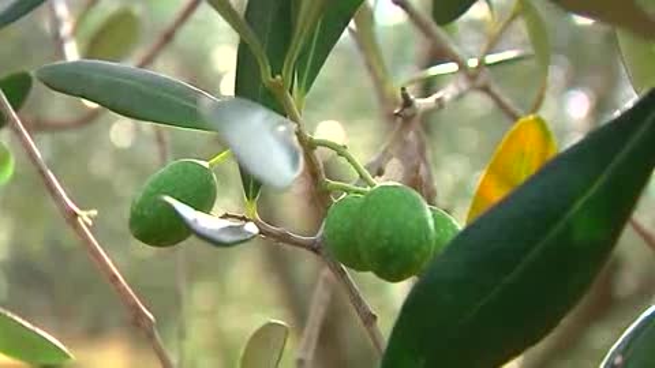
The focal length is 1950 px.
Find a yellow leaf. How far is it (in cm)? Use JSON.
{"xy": [513, 162], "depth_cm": 48.7}
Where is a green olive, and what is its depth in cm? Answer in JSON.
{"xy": [395, 232], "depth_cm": 35.4}
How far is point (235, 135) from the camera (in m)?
0.314
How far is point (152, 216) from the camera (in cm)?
37.5
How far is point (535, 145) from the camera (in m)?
0.482
